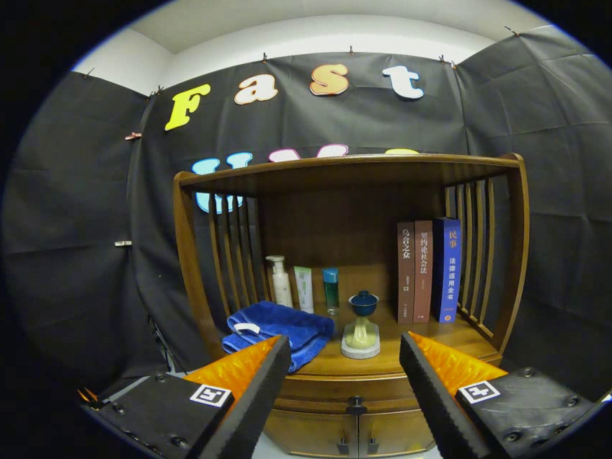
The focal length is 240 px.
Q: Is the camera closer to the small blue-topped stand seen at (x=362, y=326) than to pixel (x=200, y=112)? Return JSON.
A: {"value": true}
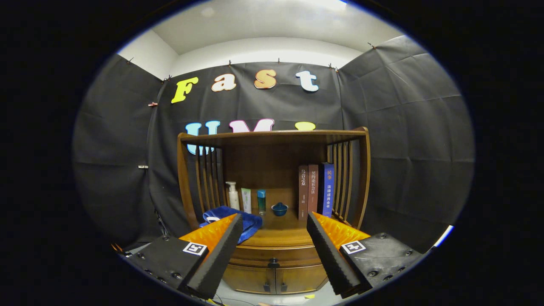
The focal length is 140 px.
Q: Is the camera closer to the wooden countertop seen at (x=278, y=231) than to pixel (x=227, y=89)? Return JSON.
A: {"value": true}
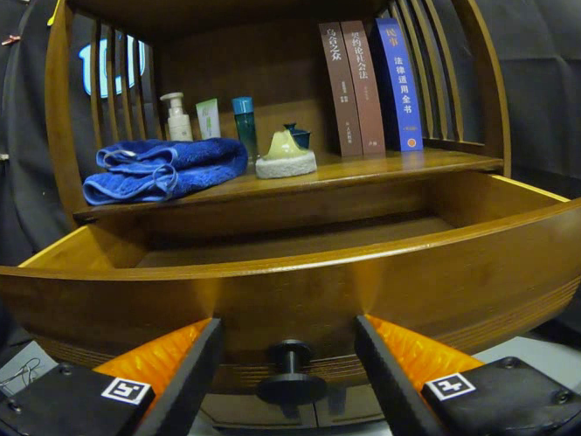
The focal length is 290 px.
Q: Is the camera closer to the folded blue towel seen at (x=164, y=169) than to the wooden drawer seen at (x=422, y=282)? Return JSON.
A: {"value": false}
